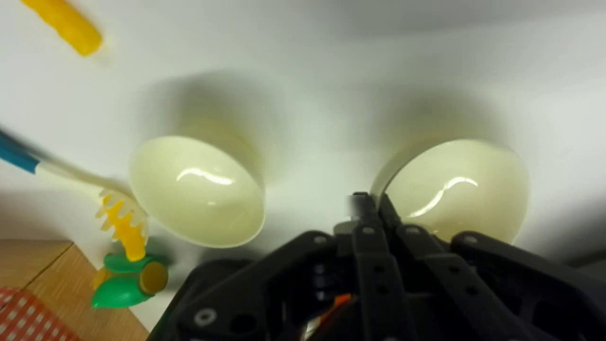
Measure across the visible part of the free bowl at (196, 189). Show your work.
Real size ~ 8.7 cm
Opposite edges: (139, 150), (257, 234)
Apparent size = sqrt((257 - 139)**2 + (234 - 150)**2) = 145 px
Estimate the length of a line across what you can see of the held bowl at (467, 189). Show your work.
Real size ~ 7.7 cm
Opposite edges: (371, 188), (529, 191)
Apparent size = sqrt((529 - 371)**2 + (191 - 188)**2) = 158 px
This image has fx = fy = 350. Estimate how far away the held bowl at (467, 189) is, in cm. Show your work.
Distance = focal length * real size / apparent size = 350 * 7.7 / 158 = 17.1 cm
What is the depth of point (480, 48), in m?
0.153
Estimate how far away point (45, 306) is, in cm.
30.2
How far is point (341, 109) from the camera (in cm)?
18.6
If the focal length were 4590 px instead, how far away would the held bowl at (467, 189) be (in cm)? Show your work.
Distance = focal length * real size / apparent size = 4590 * 7.7 / 158 = 223.7 cm
